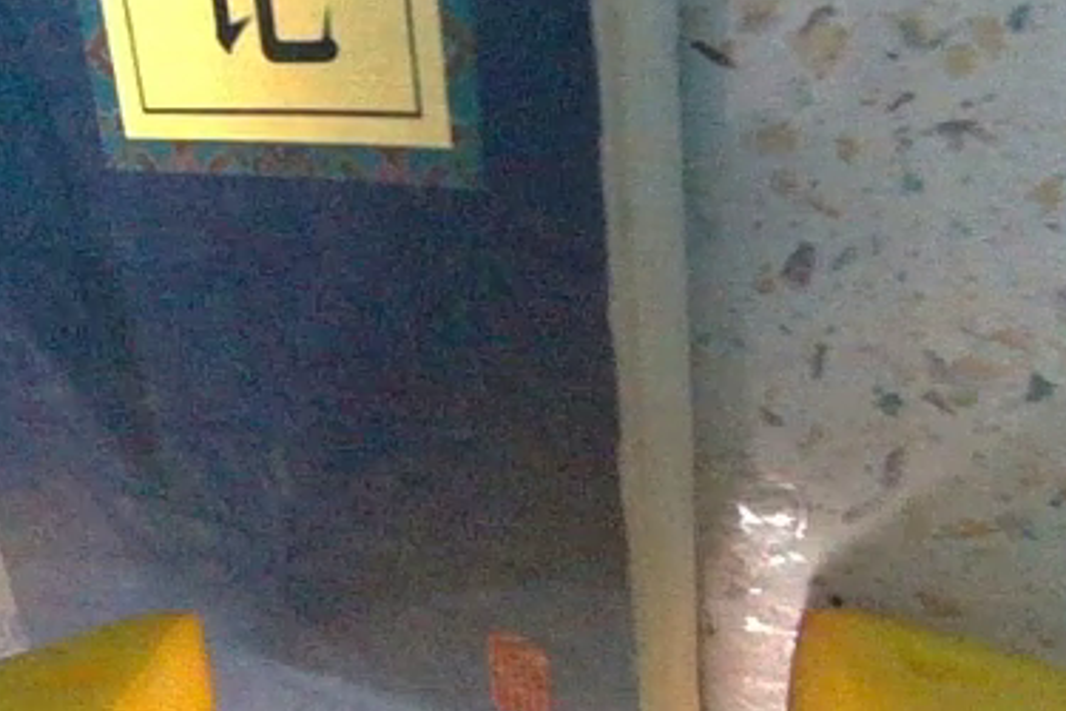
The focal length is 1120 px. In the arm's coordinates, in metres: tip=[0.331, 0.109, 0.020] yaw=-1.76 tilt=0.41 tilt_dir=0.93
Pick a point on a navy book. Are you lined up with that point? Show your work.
Navy book: pixel (336, 416)
Where the gripper would land: (498, 669)
Offset right in the picture ≈ -0.012 m
Offset up in the picture ≈ 0.023 m
Picture right, in the arm's axes = (cos(yaw), sin(yaw)) = (cos(-1.76), sin(-1.76)) = (-0.188, -0.982)
Picture up, in the arm's axes = (-sin(yaw), cos(yaw)) = (0.982, -0.188)
Move = offset right * picture right + offset up * picture up = -0.012 * (-0.188, -0.982) + 0.023 * (0.982, -0.188) = (0.025, 0.007) m
New position = tip + move = (0.331, 0.109) + (0.025, 0.007) = (0.356, 0.116) m
Distance to move = sqrt(0.025^2 + 0.007^2) = 0.026 m
Lined up (within 0.02 m)? 0.026 >= 0.02, so no
